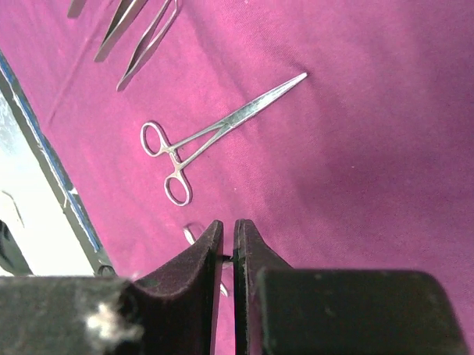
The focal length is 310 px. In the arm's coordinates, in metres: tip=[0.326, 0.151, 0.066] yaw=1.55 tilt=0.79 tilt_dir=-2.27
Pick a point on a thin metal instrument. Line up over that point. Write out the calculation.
Thin metal instrument: at (226, 125)
Spot straight below the gripper: (281, 192)
Error right in the image: about -0.040 m
Error up in the image: about 0.035 m
Image right, in the arm's axes = (cos(yaw), sin(yaw)) = (cos(1.55), sin(1.55)) = (0.021, 1.000)
Image up, in the arm's axes = (-sin(yaw), cos(yaw)) = (-1.000, 0.021)
Move = error right * image right + error up * image up = -0.040 * (0.021, 1.000) + 0.035 * (-1.000, 0.021) = (-0.036, -0.039) m
New position = tip + move = (0.326, 0.151) + (-0.036, -0.039) = (0.290, 0.112) m
Length of the move = sqrt((-0.036)^2 + (-0.039)^2) = 0.053 m
Lined up already (within 0.02 m)? 0.053 >= 0.02, so no
